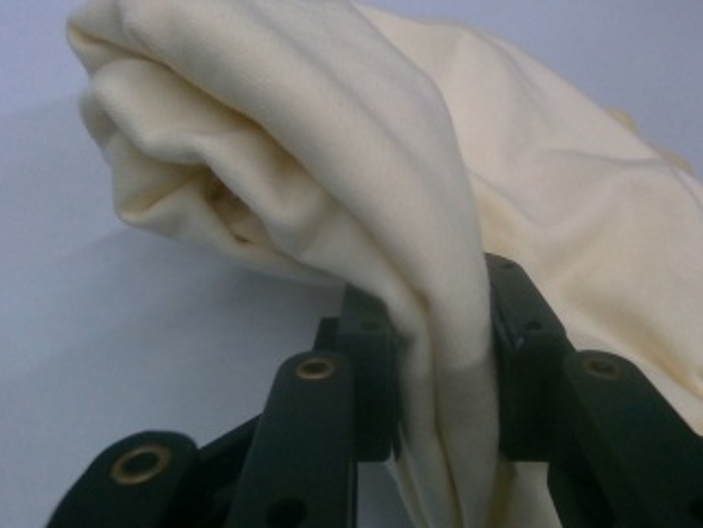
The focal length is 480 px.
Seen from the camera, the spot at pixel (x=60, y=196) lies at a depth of 143 millimetres.
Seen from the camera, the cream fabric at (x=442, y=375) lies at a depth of 79 millimetres.
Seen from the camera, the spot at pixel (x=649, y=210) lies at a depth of 154 millimetres.
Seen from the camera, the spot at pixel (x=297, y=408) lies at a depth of 61 millimetres.
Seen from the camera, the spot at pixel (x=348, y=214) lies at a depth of 84 millimetres.
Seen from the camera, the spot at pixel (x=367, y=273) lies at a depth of 83 millimetres.
